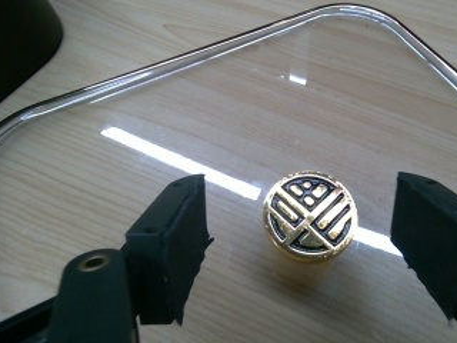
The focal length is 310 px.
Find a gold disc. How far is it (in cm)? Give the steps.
Position in the image: (310, 216)
Edges: (264, 216), (356, 216)
Span in pixels = 356 - 264 = 92 px
Actual span ~ 3.3 cm
Distance = focal length * actual span / span in pixels = 310 * 3.3 / 92 = 11.1 cm
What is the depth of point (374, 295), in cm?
12.3
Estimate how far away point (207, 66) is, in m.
0.18
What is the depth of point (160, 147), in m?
0.16
